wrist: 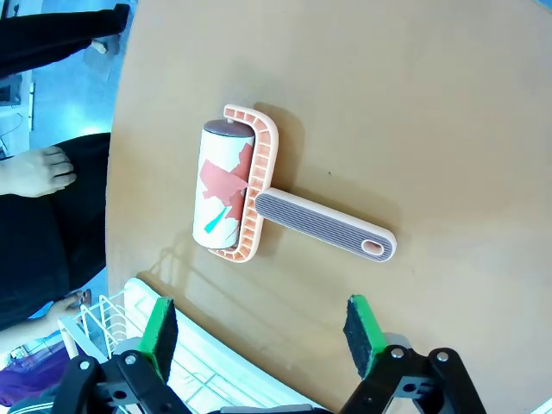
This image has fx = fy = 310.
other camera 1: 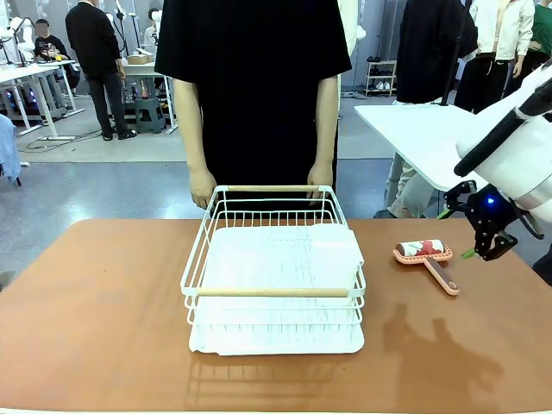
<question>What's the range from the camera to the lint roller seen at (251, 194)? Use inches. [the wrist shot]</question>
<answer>9.8</answer>
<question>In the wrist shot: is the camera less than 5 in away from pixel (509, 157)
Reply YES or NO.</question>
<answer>NO</answer>
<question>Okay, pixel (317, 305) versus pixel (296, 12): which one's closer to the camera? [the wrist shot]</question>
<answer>pixel (296, 12)</answer>
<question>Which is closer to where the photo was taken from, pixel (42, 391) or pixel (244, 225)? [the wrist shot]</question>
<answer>pixel (244, 225)</answer>
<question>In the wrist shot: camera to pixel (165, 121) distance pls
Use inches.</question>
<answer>12.2</answer>
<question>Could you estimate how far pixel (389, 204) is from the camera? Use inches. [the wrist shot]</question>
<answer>8.9</answer>
